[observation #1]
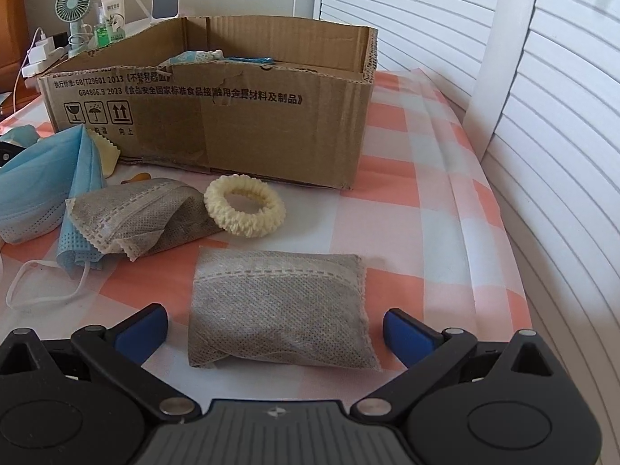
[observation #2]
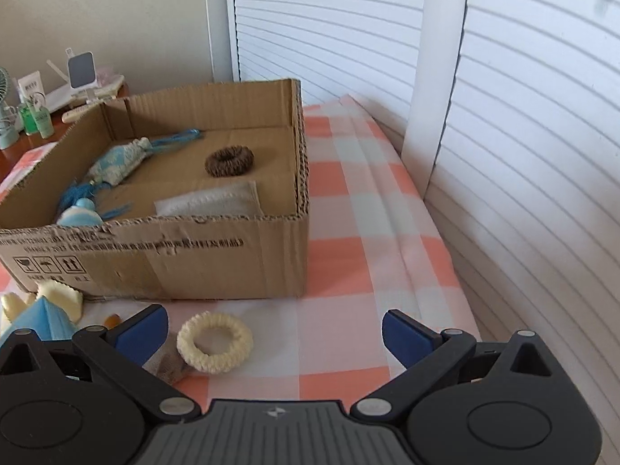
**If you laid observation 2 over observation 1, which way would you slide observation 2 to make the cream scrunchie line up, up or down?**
up

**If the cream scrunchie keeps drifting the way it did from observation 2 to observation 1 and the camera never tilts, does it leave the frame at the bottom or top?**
top

